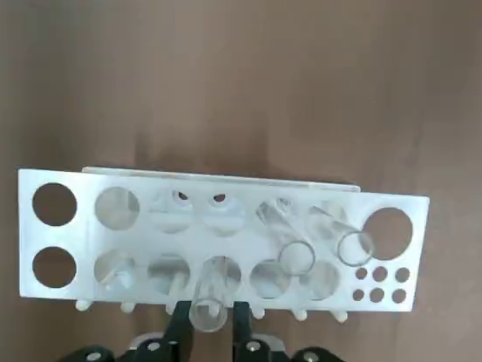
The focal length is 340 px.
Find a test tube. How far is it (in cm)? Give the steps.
Position in the image: (295, 255)
Edge pixels: (268, 202), (305, 274)
Apparent size = sqrt((305 - 268)^2 + (274 - 202)^2) = 81 px
True size ≈ 4.3 cm
Distance = focal length * true size / apparent size = 340 * 4.3 / 81 = 18.0 cm
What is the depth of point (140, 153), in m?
0.265
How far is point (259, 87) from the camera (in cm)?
26.4
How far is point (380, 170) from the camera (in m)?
0.279
